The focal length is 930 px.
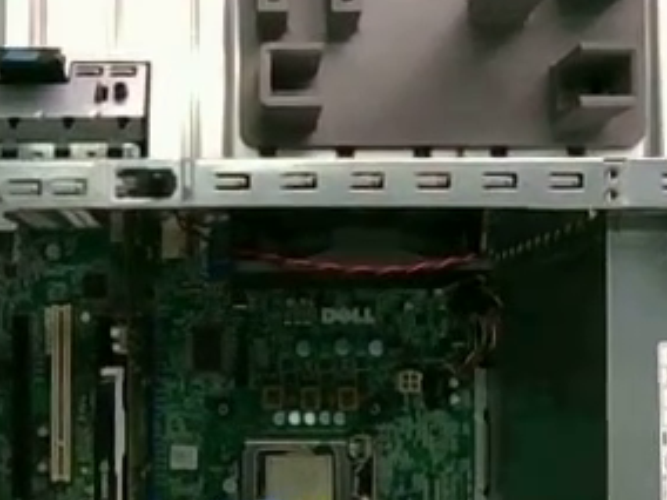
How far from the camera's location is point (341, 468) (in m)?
0.449

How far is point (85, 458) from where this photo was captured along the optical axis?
436mm

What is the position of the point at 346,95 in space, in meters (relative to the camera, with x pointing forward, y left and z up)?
(0.487, -0.005, 0.077)

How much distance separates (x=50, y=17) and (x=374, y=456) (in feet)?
0.914

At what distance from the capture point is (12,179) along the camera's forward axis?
0.299 m

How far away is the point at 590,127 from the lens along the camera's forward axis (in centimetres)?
49.7

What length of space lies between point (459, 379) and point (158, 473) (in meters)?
0.156

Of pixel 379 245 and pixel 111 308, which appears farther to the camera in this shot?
pixel 111 308

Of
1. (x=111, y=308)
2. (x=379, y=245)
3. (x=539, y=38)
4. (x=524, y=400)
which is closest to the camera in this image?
(x=379, y=245)

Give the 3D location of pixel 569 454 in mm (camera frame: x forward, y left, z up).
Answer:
(362, -90, -79)

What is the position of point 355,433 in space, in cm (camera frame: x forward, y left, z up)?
(45.5, -1.1, -9.0)

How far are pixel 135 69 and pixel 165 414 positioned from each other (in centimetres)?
17.5

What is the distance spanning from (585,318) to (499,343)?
0.111 m

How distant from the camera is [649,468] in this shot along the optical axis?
1.076 ft

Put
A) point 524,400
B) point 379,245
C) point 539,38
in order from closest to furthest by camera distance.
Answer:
point 379,245, point 524,400, point 539,38

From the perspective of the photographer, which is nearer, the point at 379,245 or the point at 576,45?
the point at 379,245

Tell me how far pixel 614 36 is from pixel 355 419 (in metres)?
0.237

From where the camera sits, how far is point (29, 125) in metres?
0.340

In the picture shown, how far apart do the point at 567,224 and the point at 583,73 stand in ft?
0.451

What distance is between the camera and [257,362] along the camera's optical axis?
0.454m

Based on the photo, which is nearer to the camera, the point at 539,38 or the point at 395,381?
the point at 395,381

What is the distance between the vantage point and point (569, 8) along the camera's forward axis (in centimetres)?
50.7

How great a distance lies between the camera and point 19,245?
1.468 ft
